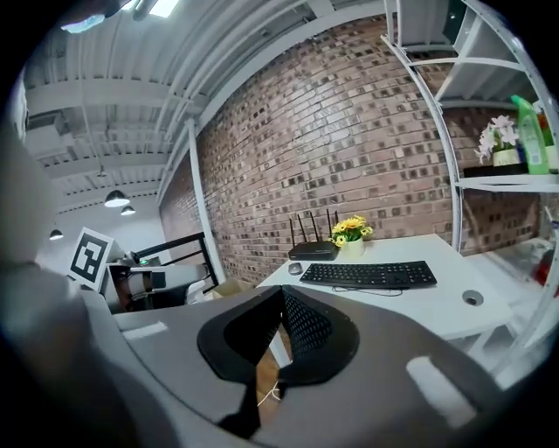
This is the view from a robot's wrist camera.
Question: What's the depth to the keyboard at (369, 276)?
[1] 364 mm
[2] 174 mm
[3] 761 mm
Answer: [1]

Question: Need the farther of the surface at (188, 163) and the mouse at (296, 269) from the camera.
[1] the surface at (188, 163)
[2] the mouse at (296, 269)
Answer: [1]

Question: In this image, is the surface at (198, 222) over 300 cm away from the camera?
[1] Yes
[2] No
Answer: [2]

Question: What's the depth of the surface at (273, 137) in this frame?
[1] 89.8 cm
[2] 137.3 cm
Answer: [1]

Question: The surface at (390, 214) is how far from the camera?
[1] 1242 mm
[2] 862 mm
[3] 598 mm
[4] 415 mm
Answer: [3]

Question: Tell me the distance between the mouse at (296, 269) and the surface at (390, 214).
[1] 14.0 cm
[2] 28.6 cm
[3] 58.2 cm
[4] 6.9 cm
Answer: [3]

